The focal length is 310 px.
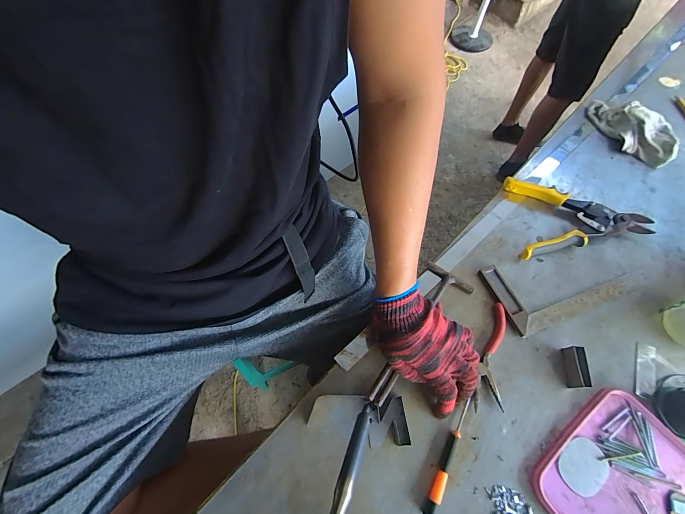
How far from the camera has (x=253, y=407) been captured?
1.086 meters

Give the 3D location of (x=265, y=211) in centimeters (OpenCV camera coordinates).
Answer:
(-7.3, -4.4, 29.5)

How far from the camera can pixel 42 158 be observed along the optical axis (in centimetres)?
18.6

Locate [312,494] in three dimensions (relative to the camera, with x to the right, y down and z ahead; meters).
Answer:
(-0.035, 0.276, 0.363)

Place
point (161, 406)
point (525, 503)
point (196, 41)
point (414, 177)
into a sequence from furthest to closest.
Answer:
point (161, 406), point (525, 503), point (414, 177), point (196, 41)

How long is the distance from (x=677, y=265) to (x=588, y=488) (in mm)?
394

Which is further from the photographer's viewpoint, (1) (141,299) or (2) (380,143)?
(1) (141,299)

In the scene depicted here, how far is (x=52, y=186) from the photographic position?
0.666 feet

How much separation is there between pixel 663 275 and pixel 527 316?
0.261 metres

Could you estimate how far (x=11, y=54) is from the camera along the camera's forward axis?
0.138 m

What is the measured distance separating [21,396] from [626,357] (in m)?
1.725

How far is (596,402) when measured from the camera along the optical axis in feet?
1.350

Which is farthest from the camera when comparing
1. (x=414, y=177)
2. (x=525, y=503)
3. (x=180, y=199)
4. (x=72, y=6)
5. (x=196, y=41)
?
(x=525, y=503)

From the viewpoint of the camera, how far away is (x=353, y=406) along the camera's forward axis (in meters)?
0.404

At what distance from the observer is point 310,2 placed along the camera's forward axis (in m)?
0.183

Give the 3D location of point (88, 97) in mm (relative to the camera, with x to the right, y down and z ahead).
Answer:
(-135, -85, 166)

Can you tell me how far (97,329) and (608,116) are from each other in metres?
0.958

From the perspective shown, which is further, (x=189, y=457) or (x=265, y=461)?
(x=189, y=457)

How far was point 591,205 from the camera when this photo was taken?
53.6 centimetres

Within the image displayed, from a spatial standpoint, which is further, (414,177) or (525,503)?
(525,503)

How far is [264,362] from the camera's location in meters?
1.156

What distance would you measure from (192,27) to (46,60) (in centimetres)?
6.9

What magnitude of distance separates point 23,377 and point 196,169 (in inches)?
58.78
